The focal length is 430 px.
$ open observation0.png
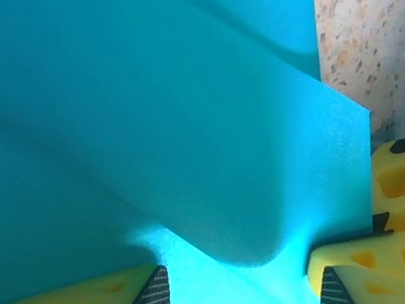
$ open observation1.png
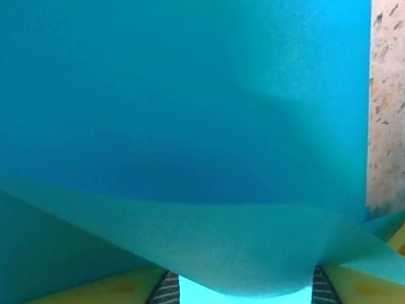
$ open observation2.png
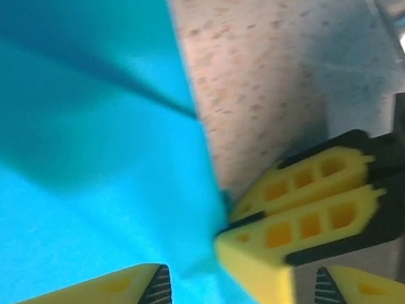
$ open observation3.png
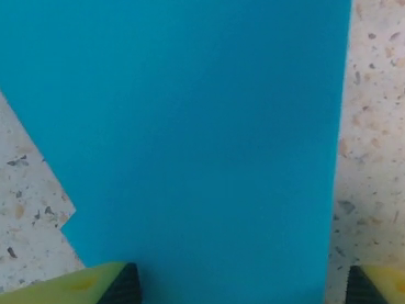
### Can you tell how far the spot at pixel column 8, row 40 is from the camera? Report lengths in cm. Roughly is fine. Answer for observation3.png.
12 centimetres

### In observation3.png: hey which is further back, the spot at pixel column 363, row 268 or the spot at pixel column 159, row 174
The spot at pixel column 159, row 174

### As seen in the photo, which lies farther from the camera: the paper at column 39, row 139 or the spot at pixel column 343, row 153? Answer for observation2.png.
The spot at pixel column 343, row 153

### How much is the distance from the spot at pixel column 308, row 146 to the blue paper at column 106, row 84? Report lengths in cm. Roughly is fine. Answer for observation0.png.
5 centimetres

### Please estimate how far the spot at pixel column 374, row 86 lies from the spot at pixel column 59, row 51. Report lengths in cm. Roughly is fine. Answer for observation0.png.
9 centimetres

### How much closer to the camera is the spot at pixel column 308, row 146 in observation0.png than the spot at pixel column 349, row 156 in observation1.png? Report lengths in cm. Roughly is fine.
2 centimetres

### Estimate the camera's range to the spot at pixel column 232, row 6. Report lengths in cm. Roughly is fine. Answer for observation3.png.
10 centimetres

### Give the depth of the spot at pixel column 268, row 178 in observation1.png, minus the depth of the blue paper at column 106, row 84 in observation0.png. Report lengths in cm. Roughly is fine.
3 centimetres

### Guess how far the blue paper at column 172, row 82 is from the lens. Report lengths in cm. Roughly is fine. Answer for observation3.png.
11 centimetres

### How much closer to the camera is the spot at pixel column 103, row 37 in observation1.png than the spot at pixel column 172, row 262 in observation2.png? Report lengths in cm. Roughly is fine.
9 centimetres

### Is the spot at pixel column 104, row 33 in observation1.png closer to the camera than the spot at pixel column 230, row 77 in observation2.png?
Yes

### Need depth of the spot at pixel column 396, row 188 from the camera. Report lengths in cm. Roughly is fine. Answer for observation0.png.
12 centimetres

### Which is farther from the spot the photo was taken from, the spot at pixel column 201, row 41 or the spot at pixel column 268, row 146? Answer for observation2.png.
The spot at pixel column 268, row 146

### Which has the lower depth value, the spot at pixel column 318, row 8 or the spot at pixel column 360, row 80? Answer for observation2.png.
The spot at pixel column 318, row 8

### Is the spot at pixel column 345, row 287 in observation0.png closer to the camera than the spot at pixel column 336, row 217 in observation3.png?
Yes

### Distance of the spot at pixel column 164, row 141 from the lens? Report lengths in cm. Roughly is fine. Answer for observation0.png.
8 centimetres

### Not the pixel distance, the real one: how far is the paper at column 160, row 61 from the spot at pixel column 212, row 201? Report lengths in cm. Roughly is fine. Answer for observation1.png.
3 centimetres

